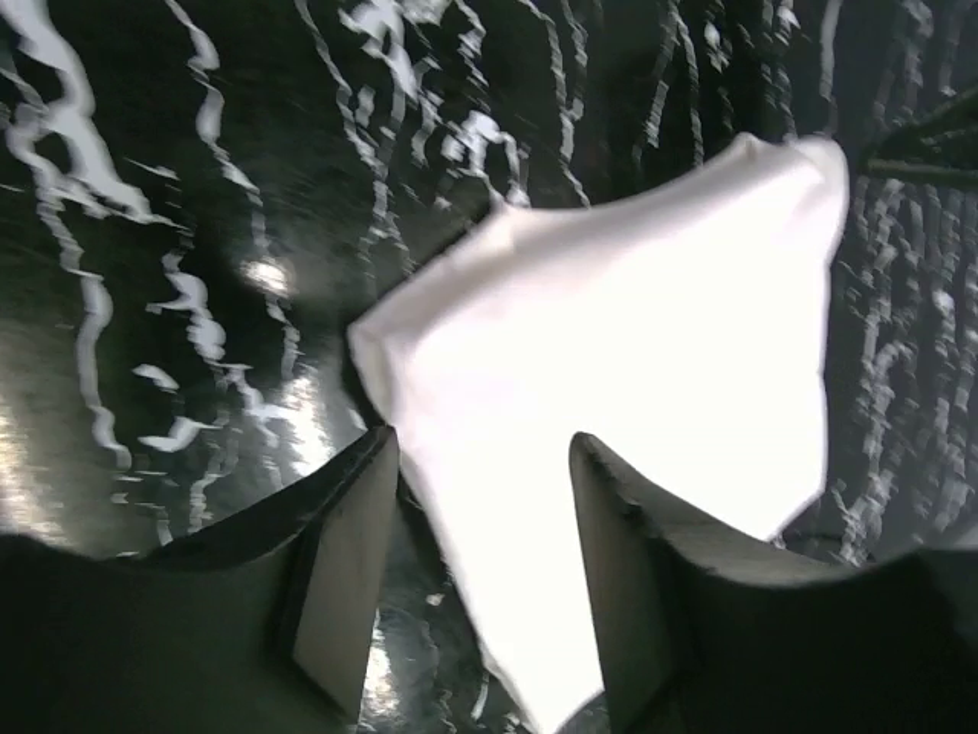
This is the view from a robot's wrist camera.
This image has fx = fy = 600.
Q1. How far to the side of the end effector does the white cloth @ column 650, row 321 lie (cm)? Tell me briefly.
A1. Best guess: 6.8 centimeters right.

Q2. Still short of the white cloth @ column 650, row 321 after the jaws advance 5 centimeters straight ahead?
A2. yes

